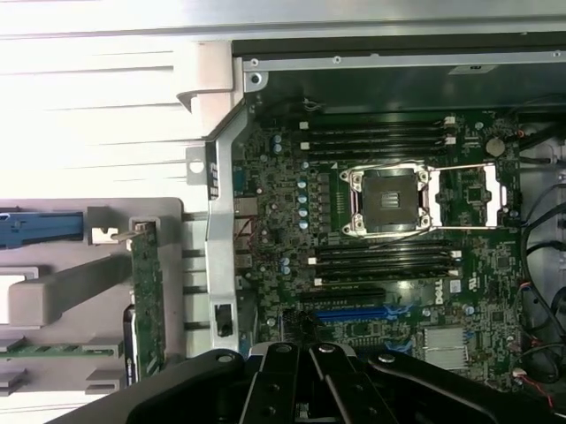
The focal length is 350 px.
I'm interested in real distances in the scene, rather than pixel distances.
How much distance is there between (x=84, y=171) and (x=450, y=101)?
1.254ft

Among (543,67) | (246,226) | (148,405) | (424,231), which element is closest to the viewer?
(148,405)

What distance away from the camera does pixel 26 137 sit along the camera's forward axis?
0.37 metres

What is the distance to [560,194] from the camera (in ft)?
1.24

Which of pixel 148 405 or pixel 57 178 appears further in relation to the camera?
pixel 57 178

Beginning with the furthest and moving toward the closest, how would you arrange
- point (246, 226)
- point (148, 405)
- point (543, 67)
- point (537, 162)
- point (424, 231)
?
point (537, 162)
point (424, 231)
point (246, 226)
point (543, 67)
point (148, 405)

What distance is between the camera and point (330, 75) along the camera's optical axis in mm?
229

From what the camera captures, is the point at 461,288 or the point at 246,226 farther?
the point at 461,288

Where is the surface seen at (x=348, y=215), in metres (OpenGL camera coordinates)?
(0.069, 0.001, -0.361)

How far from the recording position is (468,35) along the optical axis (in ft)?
0.69

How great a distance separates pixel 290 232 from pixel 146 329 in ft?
0.54

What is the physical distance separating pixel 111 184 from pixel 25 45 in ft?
0.57

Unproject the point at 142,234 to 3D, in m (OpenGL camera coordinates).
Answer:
(-0.124, -0.016, -0.308)

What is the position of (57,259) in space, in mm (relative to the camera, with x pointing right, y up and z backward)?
(-240, -46, -367)

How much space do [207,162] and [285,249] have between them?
0.16 metres

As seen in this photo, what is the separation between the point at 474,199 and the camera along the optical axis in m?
0.37

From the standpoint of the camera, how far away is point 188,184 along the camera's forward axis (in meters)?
0.22

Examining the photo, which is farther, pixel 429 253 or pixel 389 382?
pixel 429 253

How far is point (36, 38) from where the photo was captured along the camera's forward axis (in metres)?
0.37

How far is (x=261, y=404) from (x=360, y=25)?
398 mm

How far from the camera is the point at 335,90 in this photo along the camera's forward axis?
276mm

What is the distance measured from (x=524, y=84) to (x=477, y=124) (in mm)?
82

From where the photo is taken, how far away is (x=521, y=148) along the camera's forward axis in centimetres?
37.6
